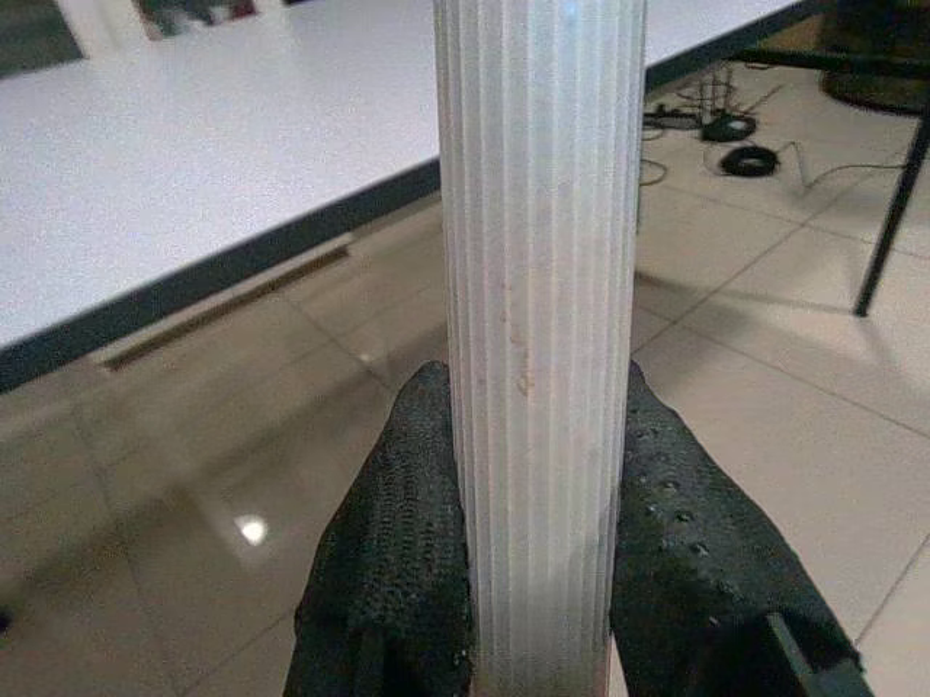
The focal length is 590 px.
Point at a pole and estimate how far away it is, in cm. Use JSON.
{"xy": [541, 76], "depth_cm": 5.5}
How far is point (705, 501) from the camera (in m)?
0.06
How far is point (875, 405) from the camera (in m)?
0.98
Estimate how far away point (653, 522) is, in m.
0.06
